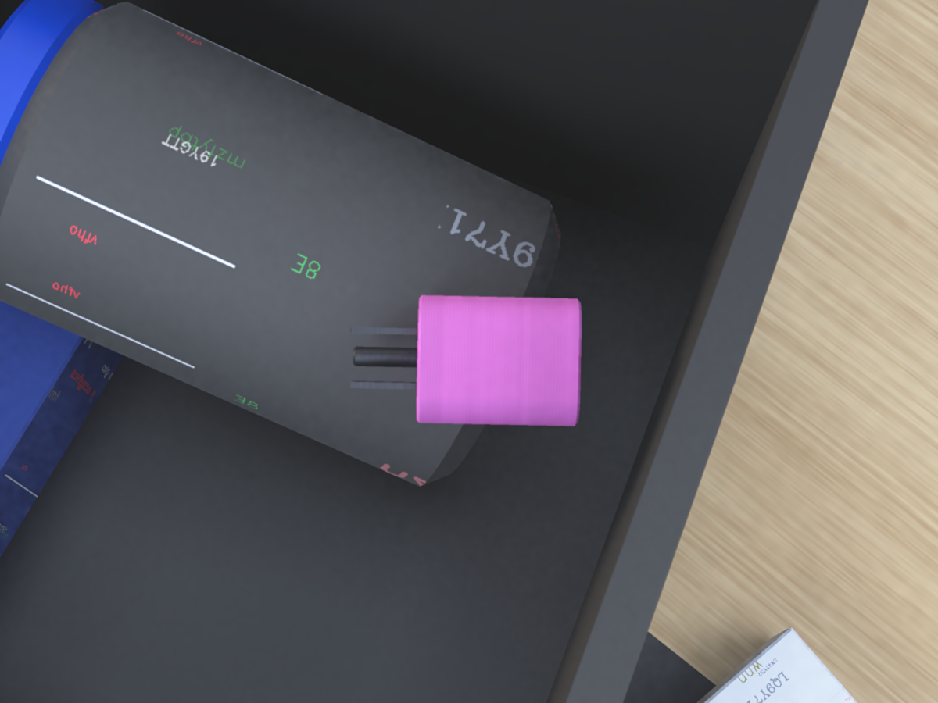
(1) If I'm looking through this camera, how far away is the spot at 689,36? (Unit: cm) Round it.
Solution: 36
(2) Give me the range from the camera to the charger at 488,360. (Unit: cm) Round it.
Solution: 33
(3) From this vantage point, how far off is the spot at 875,491? (Unit: cm) Round it.
Solution: 45
(4) Distance of the jar at 242,226 from the lens? (Unit: cm) Round it.
Solution: 35
(5) Give me the range from the camera to the spot at 252,458. (Unit: cm) Round it.
Solution: 45
(6) hey which is further back, the spot at 472,372 or the spot at 895,449
Solution: spot at 895,449
(7) Range to the spot at 574,455? (Unit: cm) Round it.
Solution: 45
